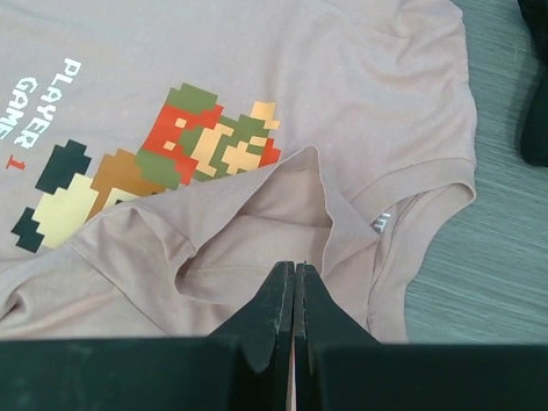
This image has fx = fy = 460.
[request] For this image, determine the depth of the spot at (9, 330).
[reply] 29.0 cm
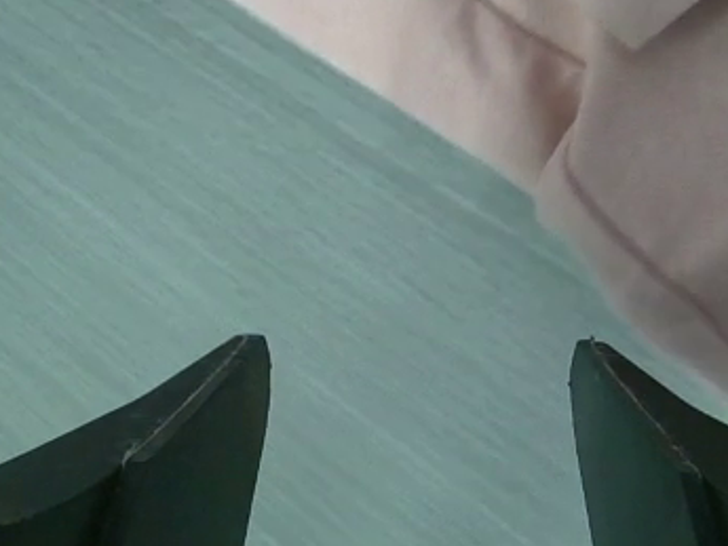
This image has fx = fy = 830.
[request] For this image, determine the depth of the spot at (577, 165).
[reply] 16.0 cm
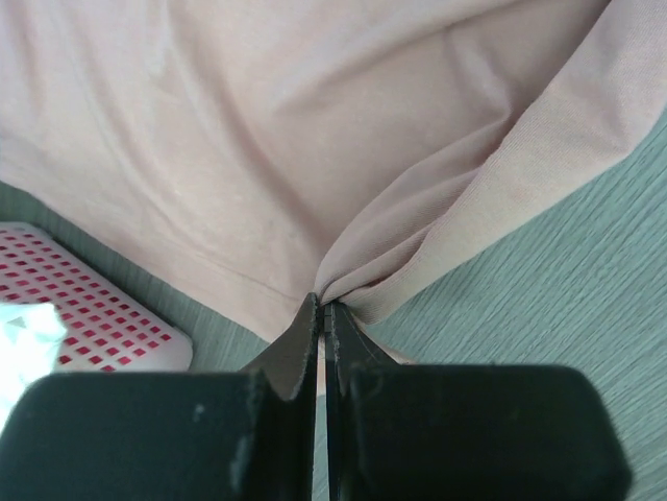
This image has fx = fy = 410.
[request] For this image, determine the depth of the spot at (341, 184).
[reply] 22.7 cm
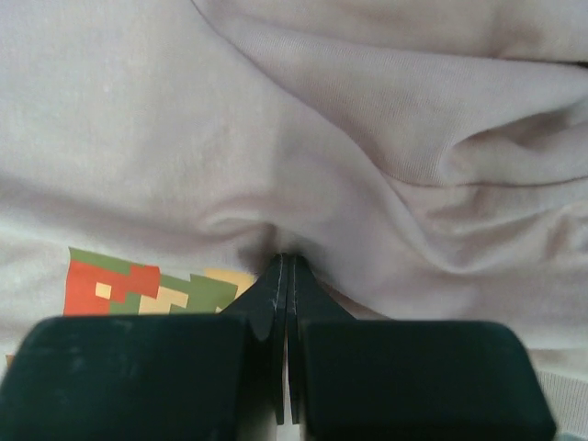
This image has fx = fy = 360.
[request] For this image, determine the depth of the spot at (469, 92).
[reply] 11.3 cm
